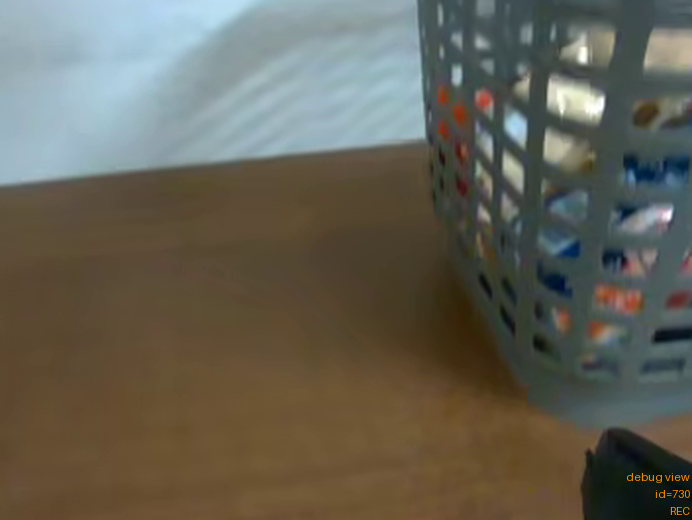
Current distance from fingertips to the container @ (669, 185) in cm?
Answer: 22.1 cm
